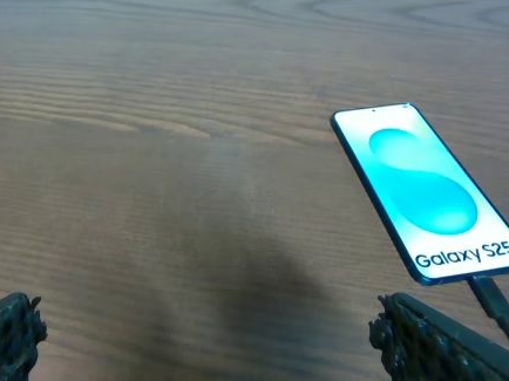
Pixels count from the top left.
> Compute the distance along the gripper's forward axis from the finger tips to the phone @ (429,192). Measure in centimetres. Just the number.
16.4
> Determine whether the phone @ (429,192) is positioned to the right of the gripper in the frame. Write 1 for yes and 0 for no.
1
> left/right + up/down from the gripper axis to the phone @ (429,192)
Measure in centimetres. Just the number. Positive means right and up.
[15.9, -5.1]
